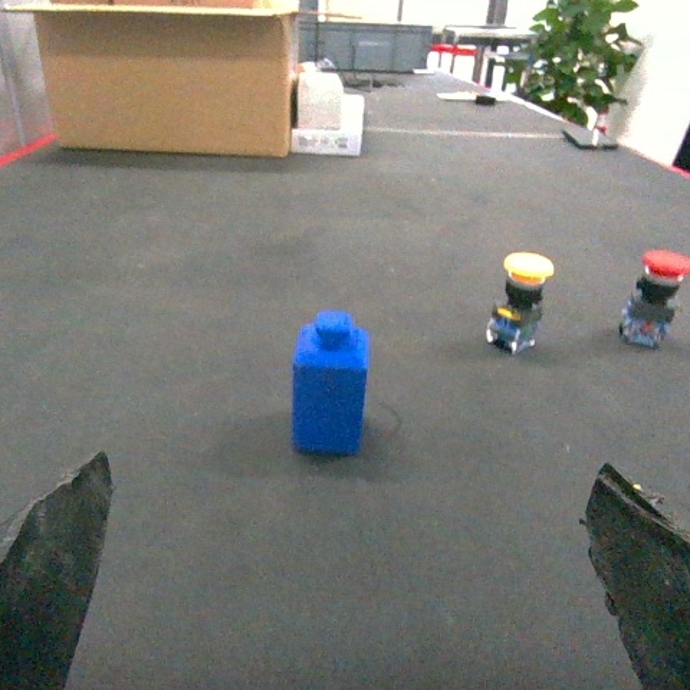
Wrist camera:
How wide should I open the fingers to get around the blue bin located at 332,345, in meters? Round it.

0.04

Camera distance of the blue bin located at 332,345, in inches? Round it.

14

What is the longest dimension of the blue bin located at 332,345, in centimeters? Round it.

10

